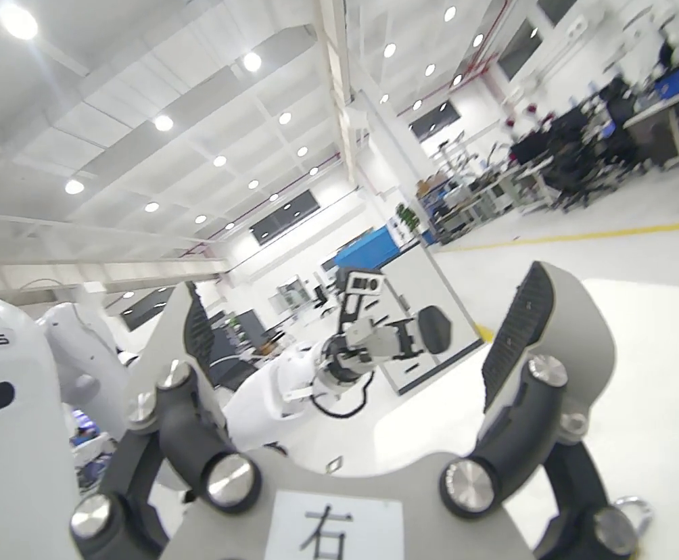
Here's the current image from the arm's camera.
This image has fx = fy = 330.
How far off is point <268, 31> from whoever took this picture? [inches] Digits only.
138.4

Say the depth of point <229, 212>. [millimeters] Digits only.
7081

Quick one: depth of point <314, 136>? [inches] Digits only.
253.2

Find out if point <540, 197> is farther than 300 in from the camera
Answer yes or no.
No.

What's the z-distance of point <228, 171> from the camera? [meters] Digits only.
5.980

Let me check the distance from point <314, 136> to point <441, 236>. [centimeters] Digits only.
327.6

